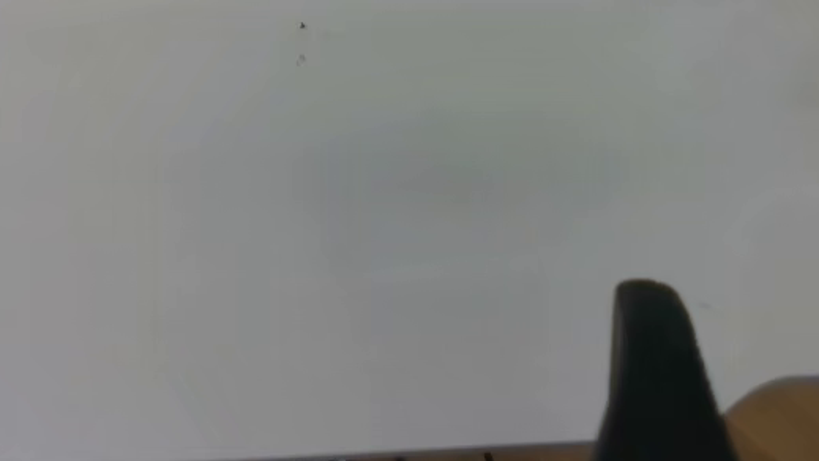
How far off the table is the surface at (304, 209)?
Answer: approximately 0.000 m
